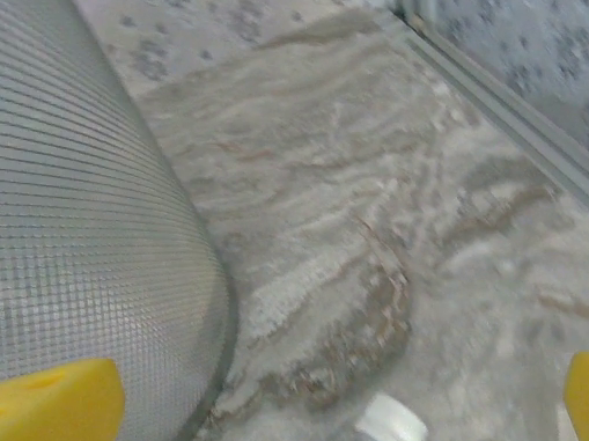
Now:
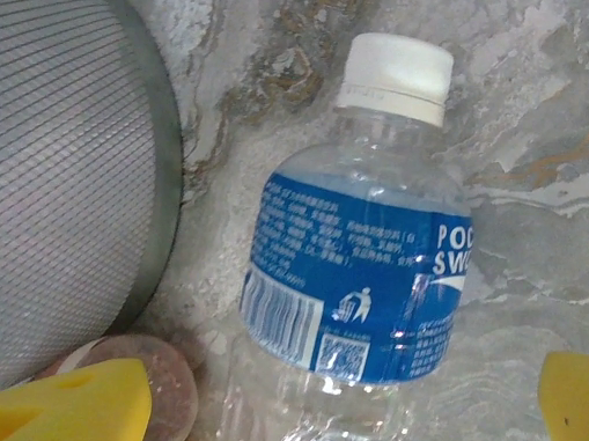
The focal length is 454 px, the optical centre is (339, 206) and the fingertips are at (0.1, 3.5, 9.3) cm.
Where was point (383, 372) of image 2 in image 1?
out of view
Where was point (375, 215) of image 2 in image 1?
out of view
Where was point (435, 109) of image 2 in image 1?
out of view
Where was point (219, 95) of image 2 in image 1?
[263, 373]
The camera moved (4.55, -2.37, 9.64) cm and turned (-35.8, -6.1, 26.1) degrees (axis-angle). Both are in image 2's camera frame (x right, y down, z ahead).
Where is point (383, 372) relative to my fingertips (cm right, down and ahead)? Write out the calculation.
Same point in image 1: out of view, so can't triangulate
Depth ≈ 11.3 cm
Right of the camera = (x - centre x) * depth / focal length = (383 - 339) * 11.3 / 454 = 1.1 cm
Down from the camera = (y - centre y) * depth / focal length = (372 - 206) * 11.3 / 454 = 4.1 cm
Offset = (right, down, depth) - fingertips = (1.1, 4.1, 11.3) - (0.1, 3.5, 9.3) = (1.0, 0.6, 2.0) cm
Is that point where the fingertips would close? no
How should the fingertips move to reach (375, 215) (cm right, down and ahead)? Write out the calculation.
Same point in image 1: out of view, so can't triangulate
Depth ≈ 11.1 cm
Right of the camera = (x - centre x) * depth / focal length = (375 - 339) * 11.1 / 454 = 0.9 cm
Down from the camera = (y - centre y) * depth / focal length = (215 - 206) * 11.1 / 454 = 0.2 cm
Offset = (right, down, depth) - fingertips = (0.9, 0.2, 11.1) - (0.1, 3.5, 9.3) = (0.8, -3.3, 1.8) cm
Is that point where the fingertips would close? no
